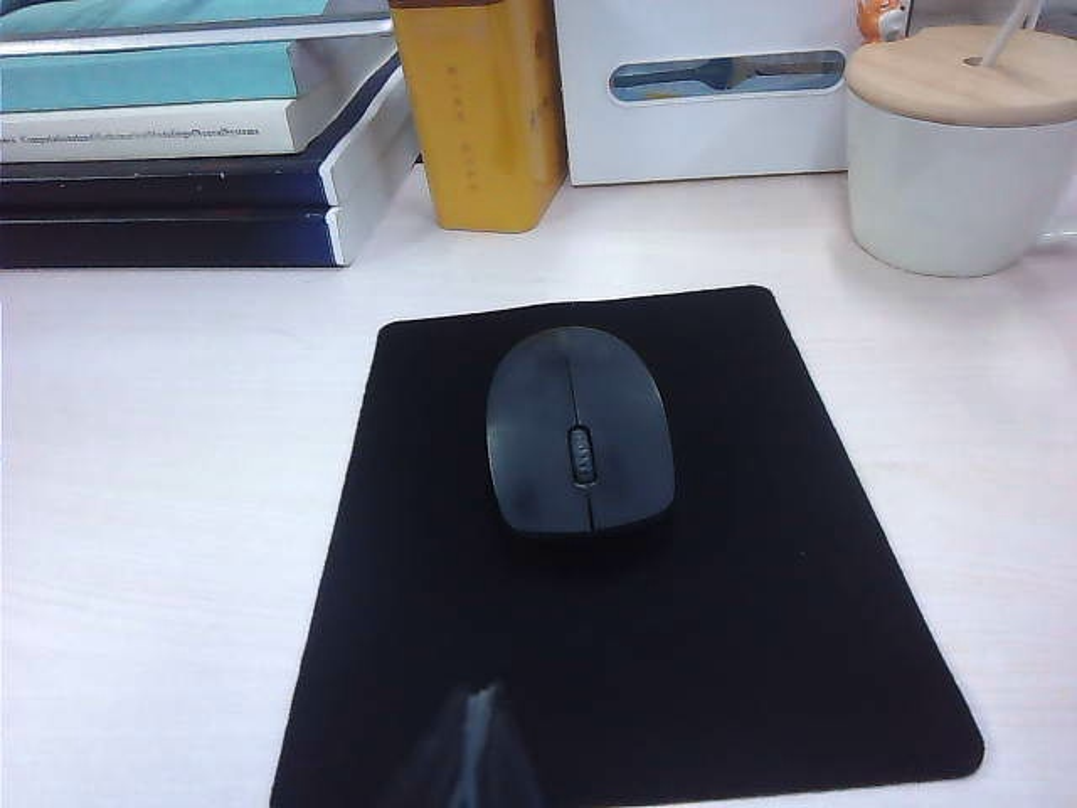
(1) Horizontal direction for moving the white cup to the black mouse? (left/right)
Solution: left
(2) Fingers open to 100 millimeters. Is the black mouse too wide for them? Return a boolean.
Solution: false
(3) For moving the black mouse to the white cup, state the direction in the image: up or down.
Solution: up
